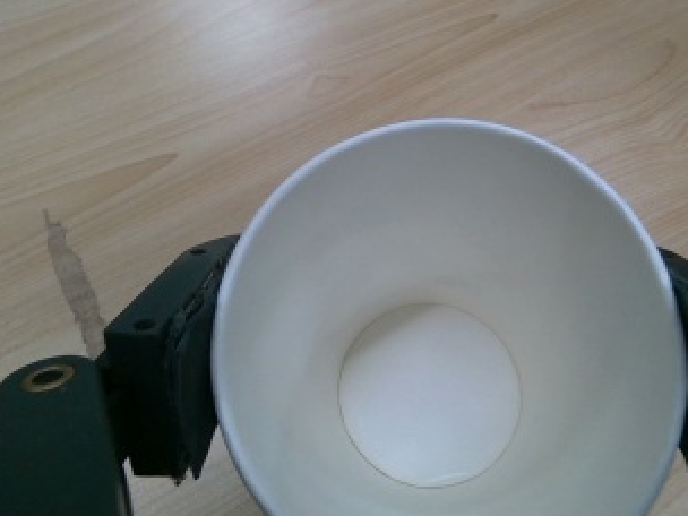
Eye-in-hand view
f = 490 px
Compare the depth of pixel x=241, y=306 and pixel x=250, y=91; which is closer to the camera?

pixel x=241, y=306

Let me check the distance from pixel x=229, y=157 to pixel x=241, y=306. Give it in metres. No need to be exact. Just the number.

0.13

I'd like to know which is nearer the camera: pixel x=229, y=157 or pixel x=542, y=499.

pixel x=542, y=499

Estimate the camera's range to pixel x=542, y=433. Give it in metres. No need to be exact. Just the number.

0.10

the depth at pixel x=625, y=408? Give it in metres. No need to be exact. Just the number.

0.08

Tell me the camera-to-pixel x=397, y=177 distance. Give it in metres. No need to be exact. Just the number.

0.10

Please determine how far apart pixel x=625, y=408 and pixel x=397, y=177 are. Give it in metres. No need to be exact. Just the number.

0.06

